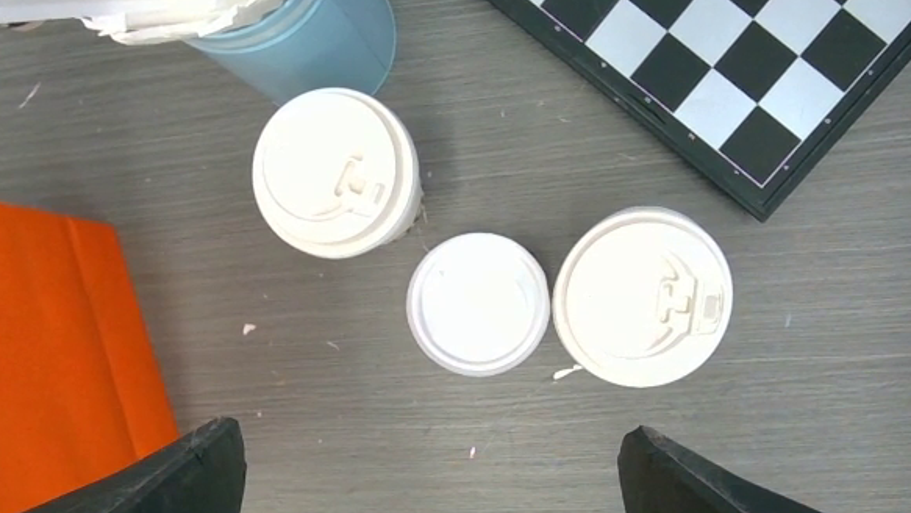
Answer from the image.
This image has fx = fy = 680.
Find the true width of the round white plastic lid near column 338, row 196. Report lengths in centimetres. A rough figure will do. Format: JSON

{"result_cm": 9}

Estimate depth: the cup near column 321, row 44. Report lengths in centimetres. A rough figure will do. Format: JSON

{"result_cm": 36}

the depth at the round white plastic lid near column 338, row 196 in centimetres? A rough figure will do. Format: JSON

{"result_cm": 35}

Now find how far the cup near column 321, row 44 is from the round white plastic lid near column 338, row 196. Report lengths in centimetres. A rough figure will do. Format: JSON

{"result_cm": 8}

